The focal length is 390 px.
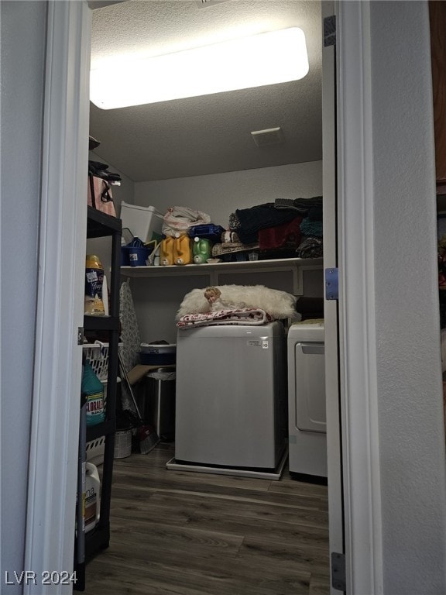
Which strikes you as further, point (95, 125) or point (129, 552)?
point (95, 125)

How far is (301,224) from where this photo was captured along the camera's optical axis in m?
2.91

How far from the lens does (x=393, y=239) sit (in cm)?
92

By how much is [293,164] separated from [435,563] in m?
3.18

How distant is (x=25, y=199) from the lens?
46.0 inches

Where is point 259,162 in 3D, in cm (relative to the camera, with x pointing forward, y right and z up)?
(343, 32, 120)

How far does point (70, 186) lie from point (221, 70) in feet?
4.50

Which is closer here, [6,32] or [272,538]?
[6,32]

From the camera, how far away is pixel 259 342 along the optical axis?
98.4 inches

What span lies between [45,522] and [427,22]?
1626 mm

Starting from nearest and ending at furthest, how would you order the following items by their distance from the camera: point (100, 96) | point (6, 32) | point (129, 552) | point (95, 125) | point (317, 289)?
1. point (6, 32)
2. point (129, 552)
3. point (100, 96)
4. point (95, 125)
5. point (317, 289)

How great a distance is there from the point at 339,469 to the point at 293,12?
1.97 meters

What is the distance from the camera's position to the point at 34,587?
1048 mm

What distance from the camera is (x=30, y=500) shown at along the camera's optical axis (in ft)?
3.54

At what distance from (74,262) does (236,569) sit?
1.29 meters

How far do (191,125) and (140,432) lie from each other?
2285mm

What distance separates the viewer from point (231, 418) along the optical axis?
8.25ft

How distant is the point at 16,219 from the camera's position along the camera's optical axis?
116cm

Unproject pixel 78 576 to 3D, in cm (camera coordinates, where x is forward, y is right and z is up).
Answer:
(133, -50, -96)

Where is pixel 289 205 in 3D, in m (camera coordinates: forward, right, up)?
(2.97, 0.51, 0.71)

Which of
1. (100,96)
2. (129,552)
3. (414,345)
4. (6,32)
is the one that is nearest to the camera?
(414,345)

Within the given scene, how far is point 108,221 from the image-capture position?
63.6 inches
